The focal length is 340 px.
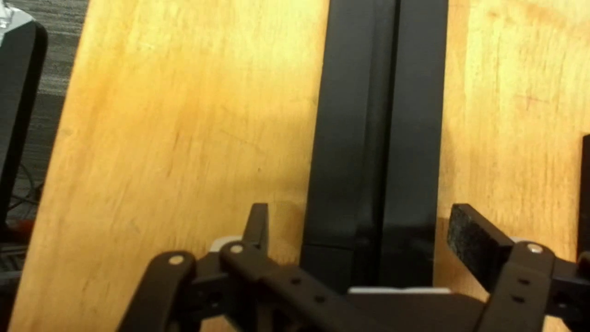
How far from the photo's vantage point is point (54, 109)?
3.672 feet

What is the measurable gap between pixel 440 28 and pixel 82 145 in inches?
7.97

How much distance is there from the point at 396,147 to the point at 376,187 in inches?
0.89

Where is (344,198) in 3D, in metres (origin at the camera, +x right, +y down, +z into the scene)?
(0.024, 0.015, 0.166)

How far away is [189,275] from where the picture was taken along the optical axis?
0.099m

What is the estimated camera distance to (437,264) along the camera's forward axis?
0.175m

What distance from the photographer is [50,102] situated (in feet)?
3.685

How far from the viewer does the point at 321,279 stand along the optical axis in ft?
0.526

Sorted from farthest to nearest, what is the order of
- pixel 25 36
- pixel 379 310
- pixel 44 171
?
pixel 44 171
pixel 25 36
pixel 379 310

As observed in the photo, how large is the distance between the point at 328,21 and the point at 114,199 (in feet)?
0.489

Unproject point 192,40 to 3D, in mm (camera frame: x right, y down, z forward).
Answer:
(-59, -73, 193)

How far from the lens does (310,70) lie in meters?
0.191

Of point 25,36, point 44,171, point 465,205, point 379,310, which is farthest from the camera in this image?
point 44,171

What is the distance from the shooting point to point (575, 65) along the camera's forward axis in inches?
7.49

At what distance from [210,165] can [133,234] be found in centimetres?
5.4

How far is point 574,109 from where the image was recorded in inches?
7.34

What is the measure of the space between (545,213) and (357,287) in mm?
108

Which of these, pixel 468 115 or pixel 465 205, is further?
pixel 468 115

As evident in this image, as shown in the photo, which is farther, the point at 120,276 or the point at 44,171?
the point at 44,171

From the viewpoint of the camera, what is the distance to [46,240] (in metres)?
0.178

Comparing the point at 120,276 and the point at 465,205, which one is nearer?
the point at 465,205

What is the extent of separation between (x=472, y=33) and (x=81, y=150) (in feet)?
0.748

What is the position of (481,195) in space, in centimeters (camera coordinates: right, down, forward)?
(9.8, 1.5, 18.0)
